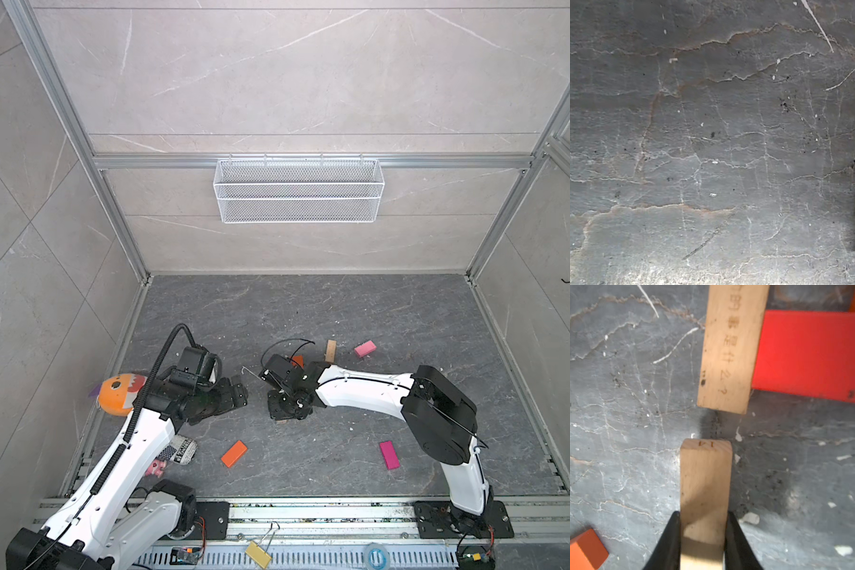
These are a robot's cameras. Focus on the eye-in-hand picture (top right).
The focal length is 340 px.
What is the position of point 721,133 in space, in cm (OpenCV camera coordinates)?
(0.7, -0.5, 20.7)

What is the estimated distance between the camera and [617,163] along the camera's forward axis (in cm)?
19.9

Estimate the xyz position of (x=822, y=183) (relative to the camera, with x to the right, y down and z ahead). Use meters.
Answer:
(0.075, 0.026, 0.220)

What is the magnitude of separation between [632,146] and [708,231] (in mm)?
64

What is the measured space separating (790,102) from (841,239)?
98 mm

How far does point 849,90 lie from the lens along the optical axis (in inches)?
8.61

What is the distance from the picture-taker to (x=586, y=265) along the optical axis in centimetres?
20.0

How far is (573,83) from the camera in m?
0.194

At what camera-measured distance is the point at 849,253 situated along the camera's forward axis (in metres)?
0.226

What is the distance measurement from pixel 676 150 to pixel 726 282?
84mm

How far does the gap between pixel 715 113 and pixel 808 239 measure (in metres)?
0.101

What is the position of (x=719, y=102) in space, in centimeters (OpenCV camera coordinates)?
(0.6, -2.2, 20.6)

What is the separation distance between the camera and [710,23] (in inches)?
7.98

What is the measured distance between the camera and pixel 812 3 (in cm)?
21.1

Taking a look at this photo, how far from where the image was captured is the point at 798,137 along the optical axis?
215 millimetres

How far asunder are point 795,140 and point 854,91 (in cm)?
5.3

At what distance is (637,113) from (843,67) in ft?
0.435

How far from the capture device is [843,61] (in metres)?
0.217
